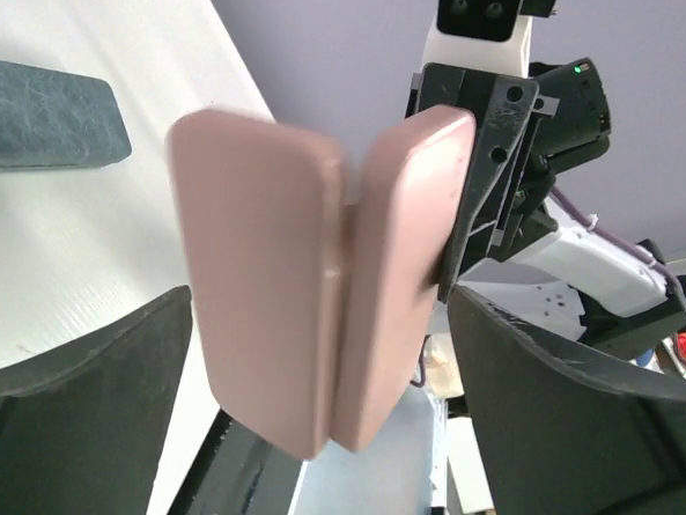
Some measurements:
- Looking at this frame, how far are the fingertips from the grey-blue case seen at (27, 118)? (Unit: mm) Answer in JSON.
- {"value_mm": 260}
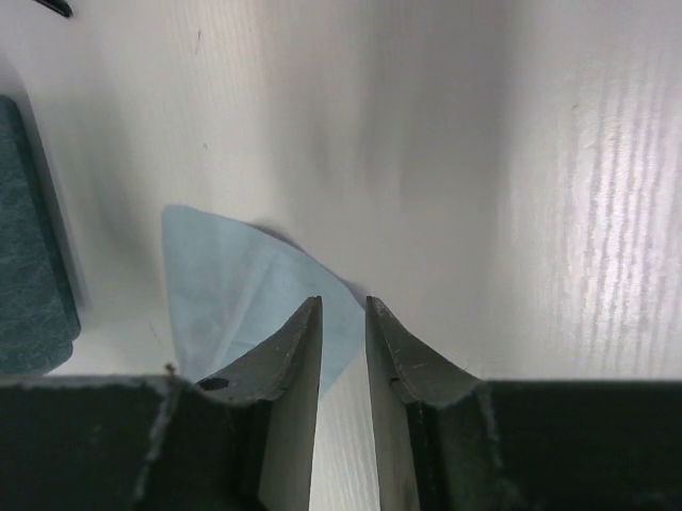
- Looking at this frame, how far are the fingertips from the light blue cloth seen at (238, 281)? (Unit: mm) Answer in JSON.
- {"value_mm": 87}
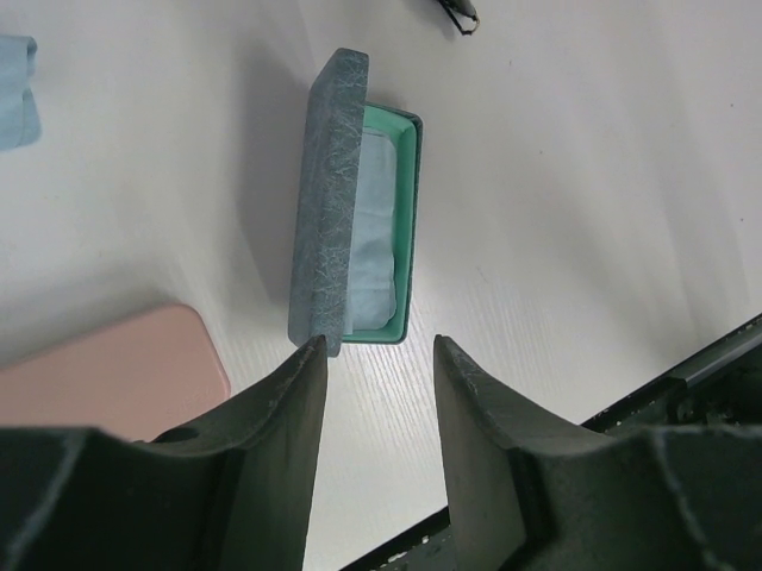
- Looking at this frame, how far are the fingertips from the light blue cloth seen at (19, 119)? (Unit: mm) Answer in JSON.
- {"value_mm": 240}
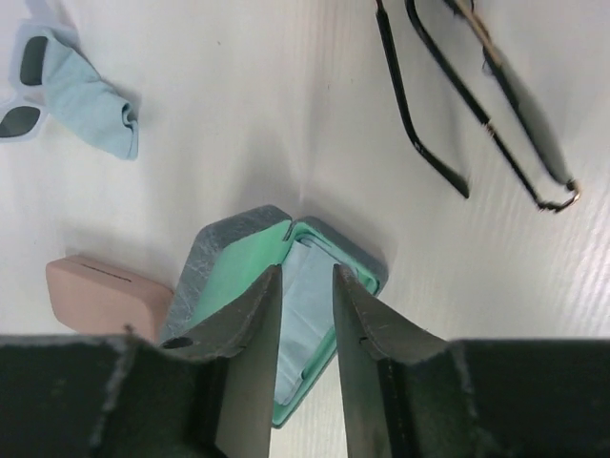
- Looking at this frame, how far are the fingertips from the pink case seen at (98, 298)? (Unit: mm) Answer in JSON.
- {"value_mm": 271}
